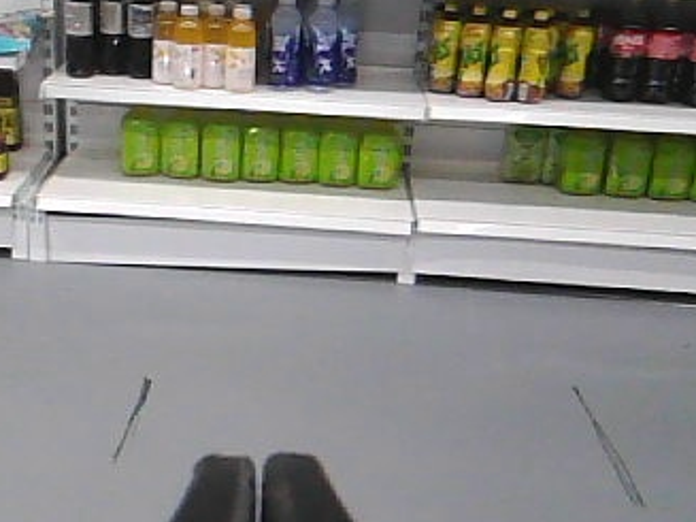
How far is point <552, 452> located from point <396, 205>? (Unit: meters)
0.88 meters
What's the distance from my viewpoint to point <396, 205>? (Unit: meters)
2.62 meters
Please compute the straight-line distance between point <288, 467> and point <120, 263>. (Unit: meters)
2.47 meters
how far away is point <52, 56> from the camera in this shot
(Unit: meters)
2.65 meters
